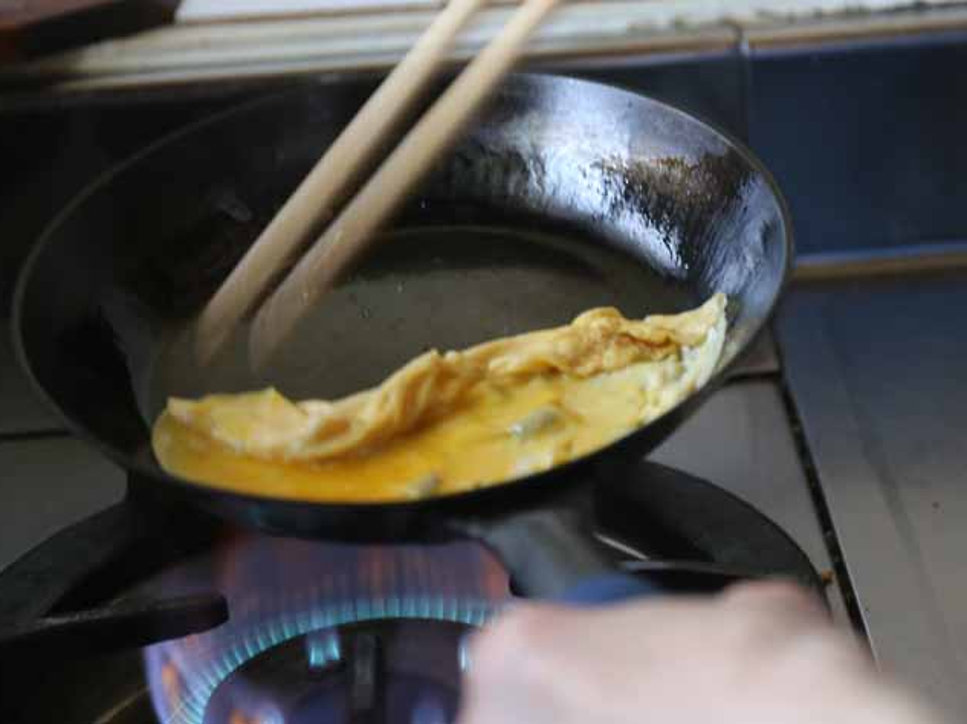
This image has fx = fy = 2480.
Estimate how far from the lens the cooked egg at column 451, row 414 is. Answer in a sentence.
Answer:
Relative to the camera, the cooked egg at column 451, row 414 sits at a depth of 83.5 cm.
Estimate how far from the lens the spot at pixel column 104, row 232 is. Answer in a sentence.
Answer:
Relative to the camera, the spot at pixel column 104, row 232 sits at a depth of 89.0 cm.
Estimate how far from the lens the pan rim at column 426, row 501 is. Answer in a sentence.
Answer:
Relative to the camera, the pan rim at column 426, row 501 sits at a depth of 72.8 cm.
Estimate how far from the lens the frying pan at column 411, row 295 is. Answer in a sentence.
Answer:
Relative to the camera, the frying pan at column 411, row 295 sits at a depth of 92.0 cm.
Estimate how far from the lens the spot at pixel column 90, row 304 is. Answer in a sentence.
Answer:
Relative to the camera, the spot at pixel column 90, row 304 sits at a depth of 86.9 cm.
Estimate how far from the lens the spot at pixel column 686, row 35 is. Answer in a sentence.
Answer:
Relative to the camera, the spot at pixel column 686, row 35 sits at a depth of 97.1 cm.
